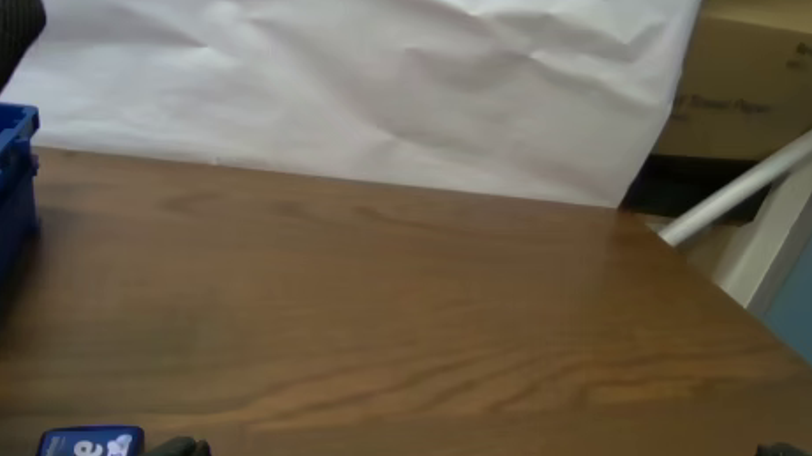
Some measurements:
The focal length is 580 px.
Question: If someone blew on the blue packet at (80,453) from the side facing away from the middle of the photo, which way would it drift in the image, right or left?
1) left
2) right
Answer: 2

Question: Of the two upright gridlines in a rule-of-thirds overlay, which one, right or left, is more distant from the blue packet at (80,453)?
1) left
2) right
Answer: 2

